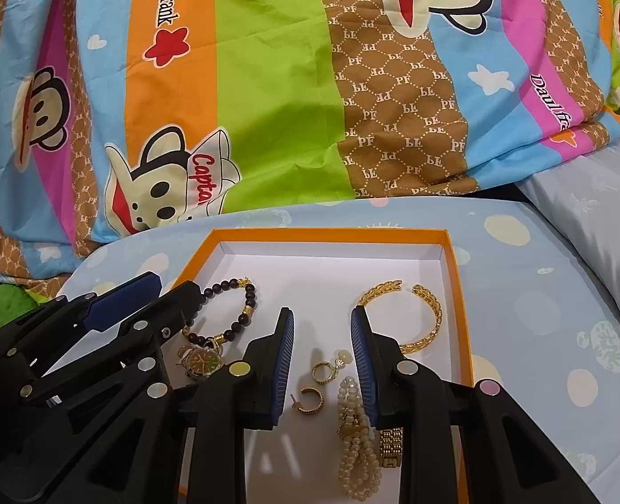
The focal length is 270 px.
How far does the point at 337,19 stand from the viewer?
0.797ft

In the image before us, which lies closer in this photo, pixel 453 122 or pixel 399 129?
pixel 453 122

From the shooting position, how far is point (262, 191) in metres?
0.301

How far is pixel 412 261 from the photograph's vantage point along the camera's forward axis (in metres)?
0.210

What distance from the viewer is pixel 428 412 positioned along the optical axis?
57mm

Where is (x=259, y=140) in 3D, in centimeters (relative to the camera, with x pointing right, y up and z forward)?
(-5.8, 12.8, 29.4)

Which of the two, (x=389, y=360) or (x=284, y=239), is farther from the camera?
(x=284, y=239)

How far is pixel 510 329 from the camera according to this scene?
0.482 ft

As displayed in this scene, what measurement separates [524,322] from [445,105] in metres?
0.250

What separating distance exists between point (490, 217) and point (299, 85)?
253 mm

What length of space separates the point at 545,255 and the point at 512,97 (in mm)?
211

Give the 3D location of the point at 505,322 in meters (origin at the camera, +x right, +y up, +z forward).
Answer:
(0.135, -0.050, 0.152)

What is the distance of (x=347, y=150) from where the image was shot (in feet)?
0.927

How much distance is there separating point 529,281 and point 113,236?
20.00 inches

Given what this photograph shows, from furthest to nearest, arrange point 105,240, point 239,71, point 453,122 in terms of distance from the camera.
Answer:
point 105,240 > point 239,71 > point 453,122

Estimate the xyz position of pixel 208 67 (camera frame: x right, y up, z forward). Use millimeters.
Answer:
(-131, 231, 273)

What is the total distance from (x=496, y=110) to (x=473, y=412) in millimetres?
330

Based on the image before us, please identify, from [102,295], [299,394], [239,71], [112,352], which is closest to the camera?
[112,352]

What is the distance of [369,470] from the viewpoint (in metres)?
0.103

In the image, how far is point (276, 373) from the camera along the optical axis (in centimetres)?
8.0

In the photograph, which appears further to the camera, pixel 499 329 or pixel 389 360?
pixel 499 329

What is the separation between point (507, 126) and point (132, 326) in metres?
0.390

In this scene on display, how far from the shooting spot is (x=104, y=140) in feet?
0.902
